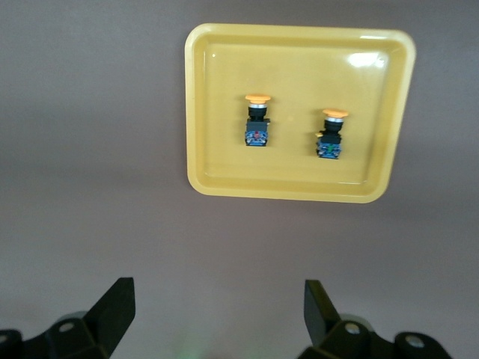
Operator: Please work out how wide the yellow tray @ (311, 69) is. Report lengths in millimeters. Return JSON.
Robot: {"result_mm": 331}
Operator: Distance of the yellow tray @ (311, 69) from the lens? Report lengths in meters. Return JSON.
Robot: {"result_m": 0.45}
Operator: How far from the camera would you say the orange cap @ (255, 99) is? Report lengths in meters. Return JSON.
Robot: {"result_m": 0.44}
